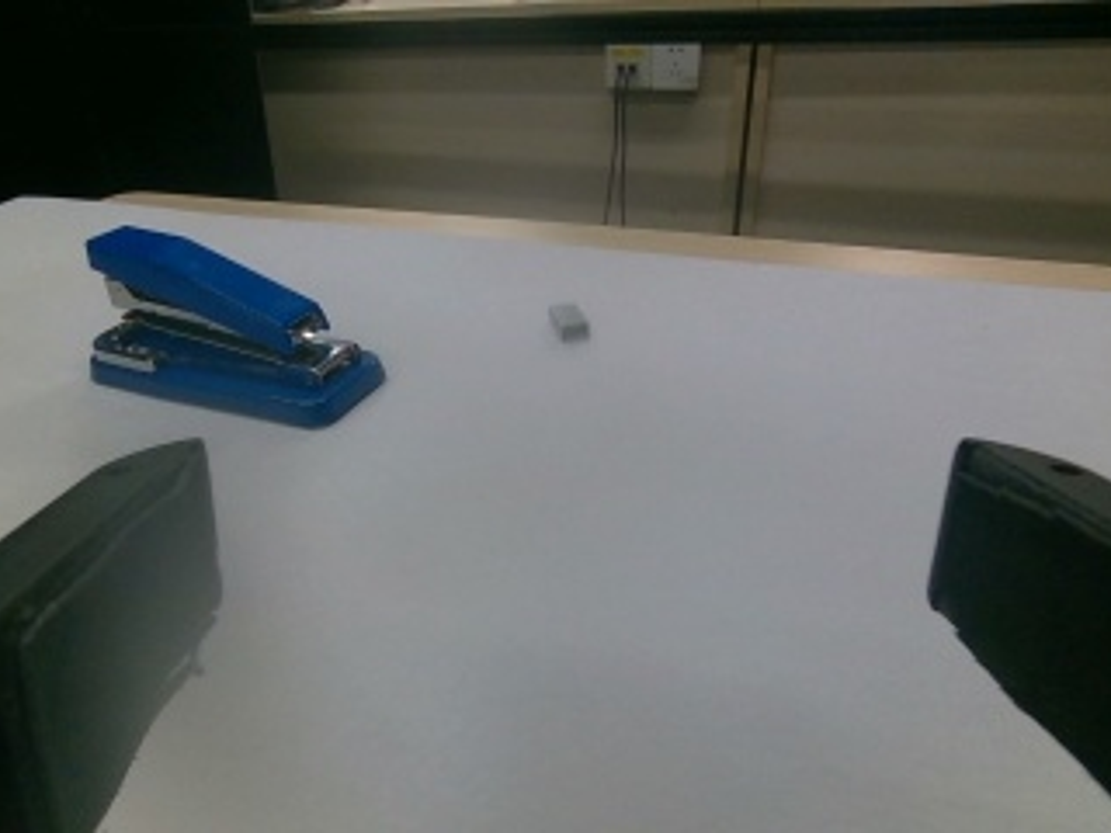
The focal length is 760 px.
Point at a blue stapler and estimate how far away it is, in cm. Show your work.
Pixel: (213, 341)
Edges: (215, 408), (244, 269)
Size in the image = √((244 - 215)² + (408 - 269)²) = 142 px
True size ≈ 5.8 cm
Distance = focal length × true size / size in the image = 760 × 5.8 / 142 = 31.0 cm
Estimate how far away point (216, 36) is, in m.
1.226
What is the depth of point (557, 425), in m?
0.280
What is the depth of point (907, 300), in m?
0.346
